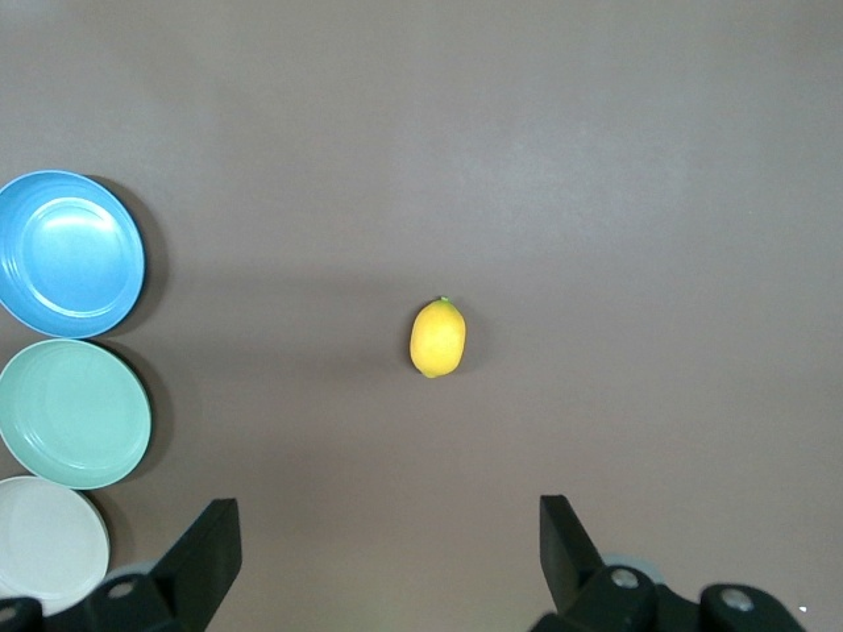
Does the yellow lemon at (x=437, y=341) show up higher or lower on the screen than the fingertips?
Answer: higher
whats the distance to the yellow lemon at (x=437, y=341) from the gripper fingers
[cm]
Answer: roughly 38.8 cm
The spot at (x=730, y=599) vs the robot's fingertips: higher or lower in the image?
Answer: lower
